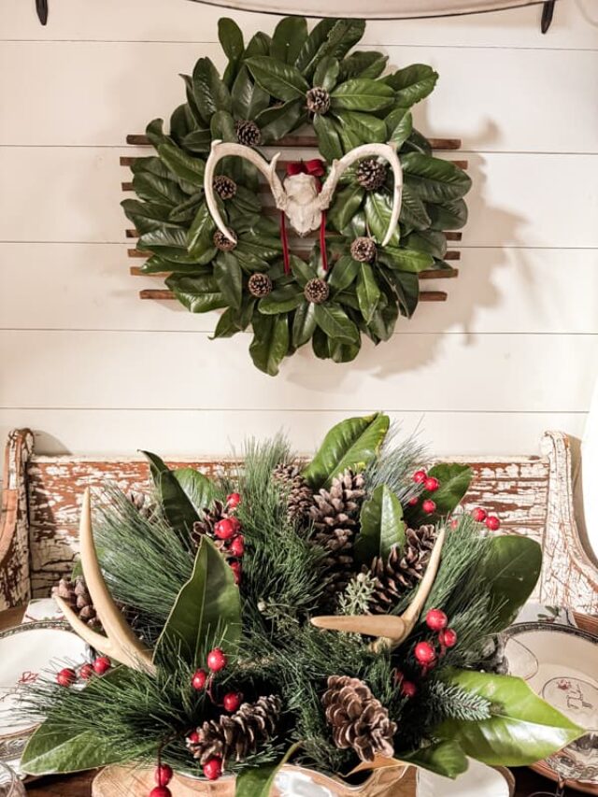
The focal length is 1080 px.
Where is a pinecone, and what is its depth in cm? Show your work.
Pixel: (338, 525)
Opposite edges: (334, 593), (345, 471)
Size in pixels = √((345 - 334)² + (593 - 471)²) = 122 px
Actual size ≈ 14.1 cm
Depth = focal length · actual size / size in pixels = 1080 · 14.1 / 122 = 124.8 cm
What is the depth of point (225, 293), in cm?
187.0
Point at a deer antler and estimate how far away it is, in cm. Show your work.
Pixel: (105, 607)
Opposite edges: (84, 493), (135, 669)
Size in pixels = √((135 - 84)² + (669 - 493)²) = 183 px
Actual size ≈ 18.8 cm
Depth = focal length · actual size / size in pixels = 1080 · 18.8 / 183 = 111.0 cm
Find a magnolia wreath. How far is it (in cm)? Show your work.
Pixel: (316, 196)
Opposite edges: (274, 373), (299, 17)
Size in pixels = √((299 - 274)² + (373 - 17)²) = 357 px
Actual size ≈ 60.7 cm
Depth = focal length · actual size / size in pixels = 1080 · 60.7 / 357 = 183.6 cm
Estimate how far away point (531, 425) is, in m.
2.095
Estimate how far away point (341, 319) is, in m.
1.893
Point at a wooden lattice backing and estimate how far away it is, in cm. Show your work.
Pixel: (272, 212)
Opposite edges: (129, 229), (460, 234)
Size in pixels = √((460 - 129)² + (234 - 229)²) = 331 px
Actual size ≈ 58.0 cm
Depth = focal length · actual size / size in pixels = 1080 · 58.0 / 331 = 189.2 cm
